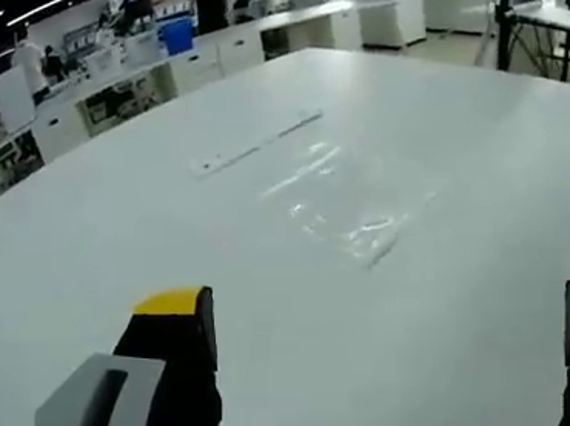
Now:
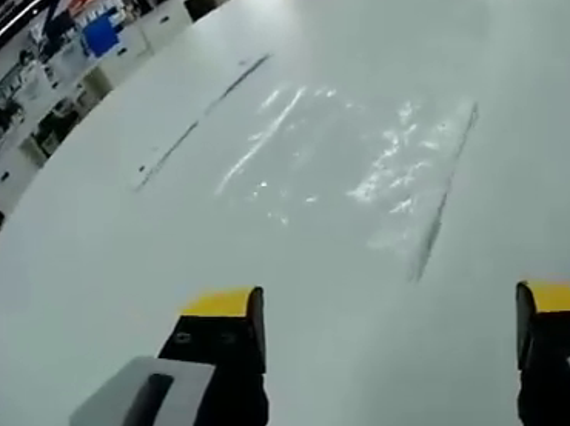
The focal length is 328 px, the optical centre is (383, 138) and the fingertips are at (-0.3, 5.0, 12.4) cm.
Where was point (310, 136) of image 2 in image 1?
[337, 180]
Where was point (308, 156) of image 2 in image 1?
[332, 193]
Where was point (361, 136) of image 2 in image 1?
[371, 188]
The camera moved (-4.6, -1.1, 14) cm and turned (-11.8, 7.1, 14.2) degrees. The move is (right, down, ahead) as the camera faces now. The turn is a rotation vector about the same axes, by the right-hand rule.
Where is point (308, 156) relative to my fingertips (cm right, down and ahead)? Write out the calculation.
In image 1: (332, 193)
Lens distortion: small
With the camera's turn undone = (332, 193) rotated by (11.8, -7.1, -14.2) degrees = (298, 142)
Disparity in y = 142 - 156 = -14 px
Pixels from centre = 142 - 138 = 4 px
Depth = (focal length × move down - pixels from centre × move ahead) / disparity = (328 × (-1.1) - 4 × 14) / (-14) = (-360.8 - 56) / (-14) = -416.8 / (-14) = 29.8 cm
Right of the camera ≈ -7.0 cm
Down from the camera ≈ 1.7 cm
Offset = (right, down, depth) - fingertips = (-7.0, 1.7, 29.8) - (-0.3, 5.0, 12.4) = (-6.7, -3.3, 17.4) cm
Between the fingers? no
